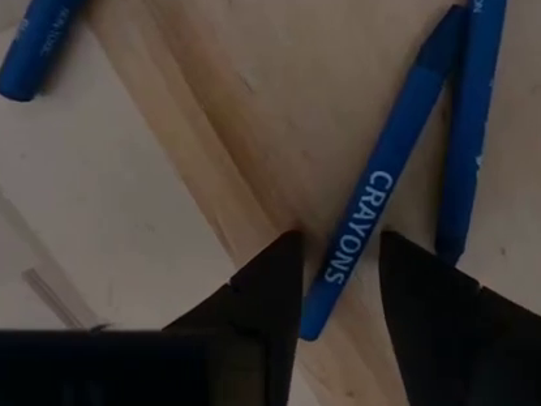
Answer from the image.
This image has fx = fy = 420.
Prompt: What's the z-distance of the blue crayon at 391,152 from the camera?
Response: 9.4 cm

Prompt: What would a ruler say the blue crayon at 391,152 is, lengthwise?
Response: 8.7 cm

